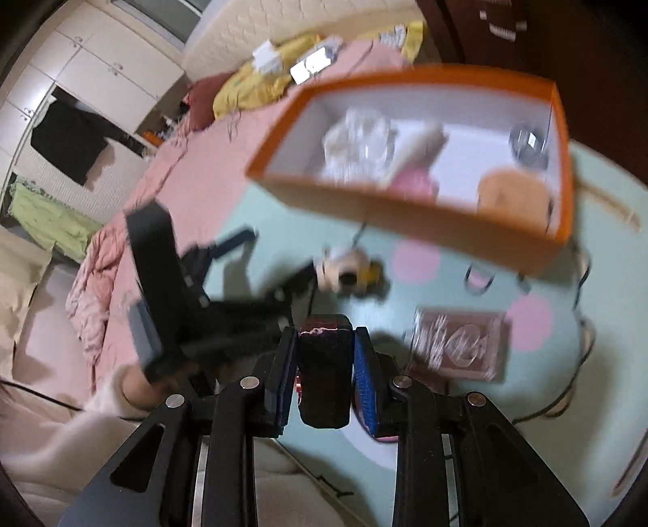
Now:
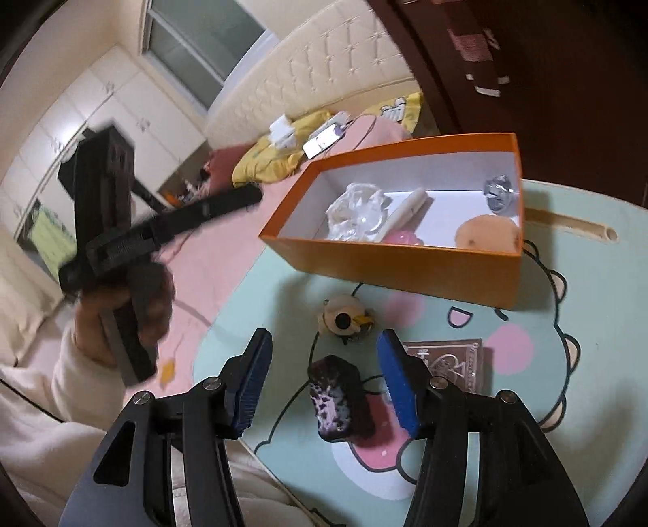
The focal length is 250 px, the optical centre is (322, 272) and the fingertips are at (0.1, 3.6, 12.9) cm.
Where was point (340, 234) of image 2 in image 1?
[340, 169]
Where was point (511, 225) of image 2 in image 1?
[544, 187]
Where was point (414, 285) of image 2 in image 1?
[430, 237]
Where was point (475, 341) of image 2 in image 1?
[494, 312]
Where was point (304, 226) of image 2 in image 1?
[296, 158]
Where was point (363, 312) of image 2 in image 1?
[369, 267]
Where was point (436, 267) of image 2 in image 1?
[455, 226]
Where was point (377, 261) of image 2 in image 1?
[385, 210]
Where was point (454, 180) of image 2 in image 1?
[474, 118]
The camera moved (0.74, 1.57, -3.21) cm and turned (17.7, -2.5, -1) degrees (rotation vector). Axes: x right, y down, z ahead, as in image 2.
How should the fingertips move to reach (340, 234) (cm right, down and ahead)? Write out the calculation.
In image 1: (340, 169)
Lens distortion: too large to triangulate
Depth by eye ≈ 27.3 cm
Right of the camera = (x - centre x) · depth / focal length = (340 - 322) · 27.3 / 250 = 2.0 cm
Down from the camera = (y - centre y) · depth / focal length = (234 - 272) · 27.3 / 250 = -4.1 cm
From the fingertips = (right, down, depth) - fingertips = (2.0, -4.1, 27.3) - (0.1, 3.6, 12.9) = (1.9, -7.7, 14.4) cm
Between the fingers? no
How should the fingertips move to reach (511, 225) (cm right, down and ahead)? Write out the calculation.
In image 1: (544, 187)
Lens distortion: too large to triangulate
Depth by eye ≈ 14.0 cm
Right of the camera ≈ 13.6 cm
Down from the camera ≈ -3.4 cm
From the fingertips = (right, down, depth) - fingertips = (13.6, -3.4, 14.0) - (0.1, 3.6, 12.9) = (13.5, -7.0, 1.1) cm
Between the fingers? no
